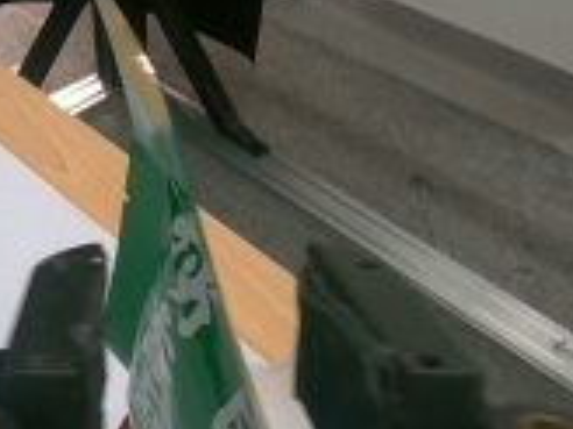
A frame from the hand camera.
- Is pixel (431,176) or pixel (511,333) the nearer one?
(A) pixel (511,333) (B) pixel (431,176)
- (A) pixel (511,333)
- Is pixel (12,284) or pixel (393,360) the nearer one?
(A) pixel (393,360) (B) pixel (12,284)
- (A) pixel (393,360)
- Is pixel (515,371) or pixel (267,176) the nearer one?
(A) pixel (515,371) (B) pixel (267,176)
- (A) pixel (515,371)
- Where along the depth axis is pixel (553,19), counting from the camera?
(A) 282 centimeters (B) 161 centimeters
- (B) 161 centimeters
